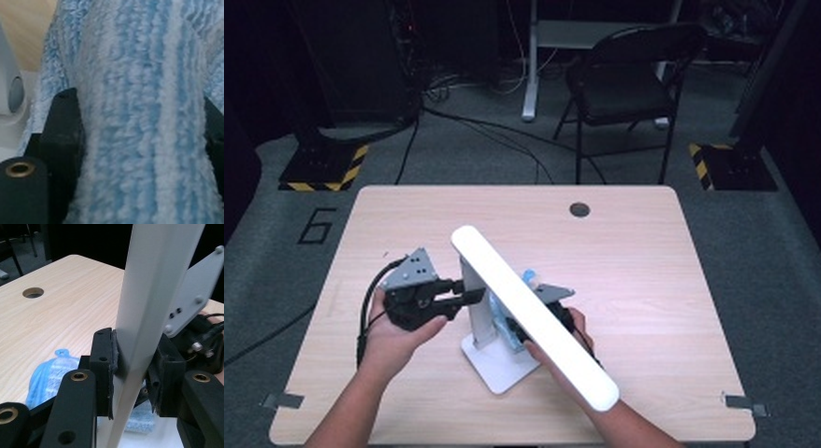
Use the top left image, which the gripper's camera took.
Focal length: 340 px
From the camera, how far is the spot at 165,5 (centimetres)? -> 8.1 centimetres
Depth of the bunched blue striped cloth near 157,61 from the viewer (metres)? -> 0.075 metres
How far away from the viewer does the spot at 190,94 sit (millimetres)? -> 74 millimetres
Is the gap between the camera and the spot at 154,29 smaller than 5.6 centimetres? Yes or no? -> no
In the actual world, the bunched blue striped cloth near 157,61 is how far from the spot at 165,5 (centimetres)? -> 1.6 centimetres
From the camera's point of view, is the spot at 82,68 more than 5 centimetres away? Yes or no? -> yes
